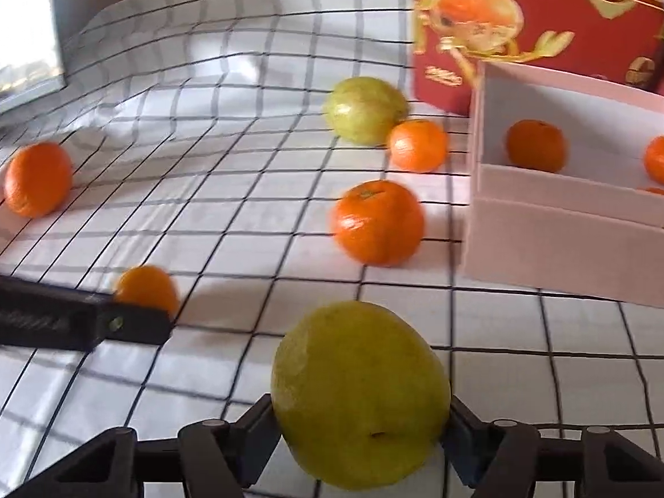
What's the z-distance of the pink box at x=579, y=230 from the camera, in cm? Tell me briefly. Along the camera's viewing axis, the pink box at x=579, y=230 is 17.9 centimetres out.
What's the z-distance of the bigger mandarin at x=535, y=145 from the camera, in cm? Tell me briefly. Along the camera's viewing axis, the bigger mandarin at x=535, y=145 is 26.5 centimetres out.
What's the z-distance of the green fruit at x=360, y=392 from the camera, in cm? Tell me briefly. Along the camera's viewing axis, the green fruit at x=360, y=392 is 9.9 centimetres out.
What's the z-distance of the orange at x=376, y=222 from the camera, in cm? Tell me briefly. Along the camera's viewing axis, the orange at x=376, y=222 is 20.5 centimetres out.
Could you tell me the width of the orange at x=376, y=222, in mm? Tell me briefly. The orange at x=376, y=222 is approximately 48 millimetres in width.
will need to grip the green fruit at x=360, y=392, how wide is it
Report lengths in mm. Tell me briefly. The green fruit at x=360, y=392 is approximately 45 millimetres in width.
